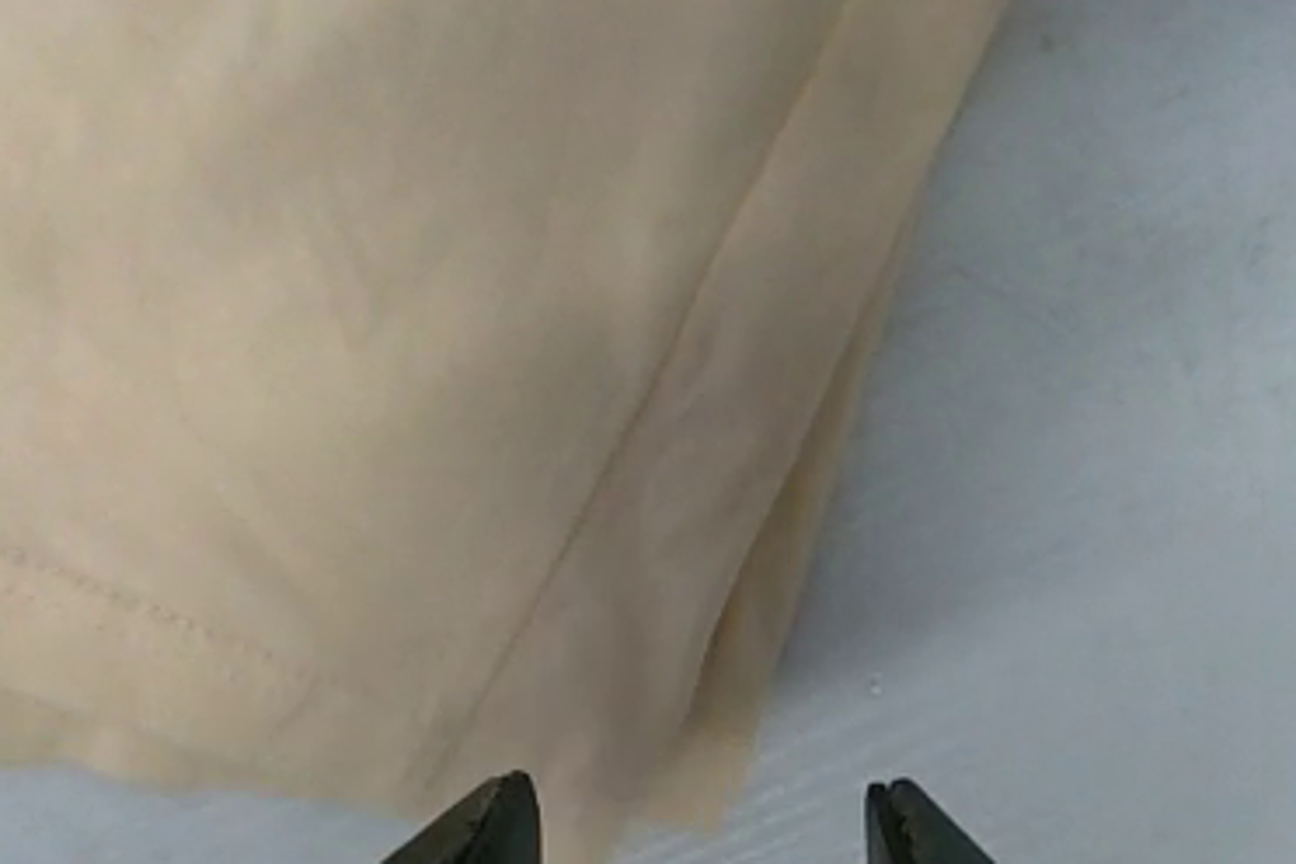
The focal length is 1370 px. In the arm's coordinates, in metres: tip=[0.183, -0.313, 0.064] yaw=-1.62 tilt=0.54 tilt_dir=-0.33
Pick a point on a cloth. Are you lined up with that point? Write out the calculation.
Cloth: pixel (266, 266)
Where the gripper would land: (669, 648)
Offset right in the image ≈ -0.048 m
Offset up in the image ≈ 0.053 m
Image right, in the arm's axes = (cos(yaw), sin(yaw)) = (cos(-1.62), sin(-1.62)) = (-0.049, -0.999)
Image up, in the arm's axes = (-sin(yaw), cos(yaw)) = (0.999, -0.049)
Move = offset right × image right + offset up × image up = -0.048 × (-0.049, -0.999) + 0.053 × (0.999, -0.049) = (0.055, 0.045) m
Target = tip + move = (0.183, -0.313) + (0.055, 0.045) = (0.238, -0.268) m
Distance to move = √(0.055² + 0.045²) = 0.071 m
Lined up (within 0.02 m)? 0.071 ≥ 0.02, so no
